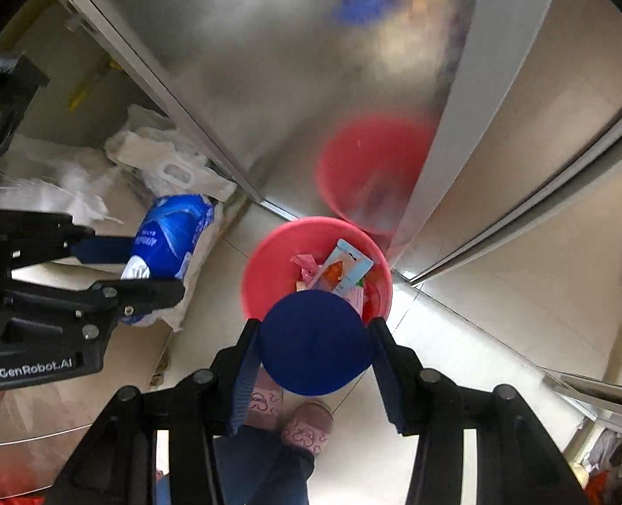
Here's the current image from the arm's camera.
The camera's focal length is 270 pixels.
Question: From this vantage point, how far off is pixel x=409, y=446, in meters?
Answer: I'd say 0.49 m.

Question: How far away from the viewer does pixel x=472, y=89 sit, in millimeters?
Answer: 82 mm or so.

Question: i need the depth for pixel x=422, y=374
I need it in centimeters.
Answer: It's about 7 cm away.

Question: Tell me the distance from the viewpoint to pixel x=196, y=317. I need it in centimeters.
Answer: The camera is 59 cm from pixel x=196, y=317.

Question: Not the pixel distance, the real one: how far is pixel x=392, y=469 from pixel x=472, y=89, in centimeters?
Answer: Around 75 cm.

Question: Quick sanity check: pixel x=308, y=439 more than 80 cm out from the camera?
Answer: Nope.

